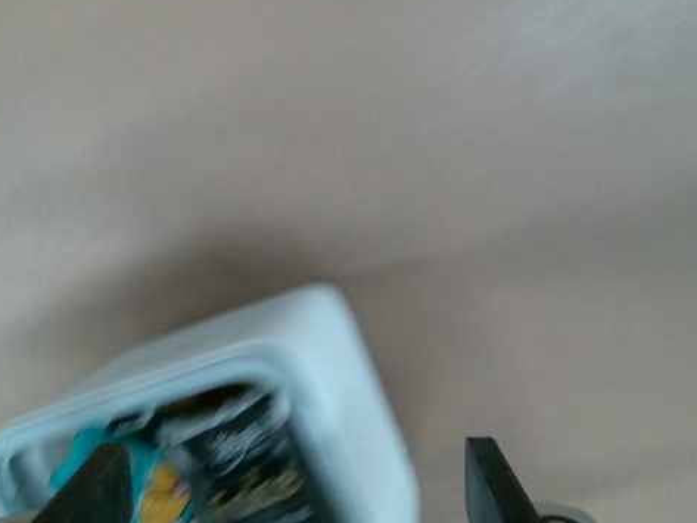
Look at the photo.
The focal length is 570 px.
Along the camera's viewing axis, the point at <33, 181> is 32.9 cm out.
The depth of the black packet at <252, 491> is 20.0 cm.
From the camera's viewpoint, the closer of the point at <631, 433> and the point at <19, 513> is the point at <19, 513>.
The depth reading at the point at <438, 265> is 30.5 cm.
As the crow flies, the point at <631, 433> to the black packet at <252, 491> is 21.5 cm.
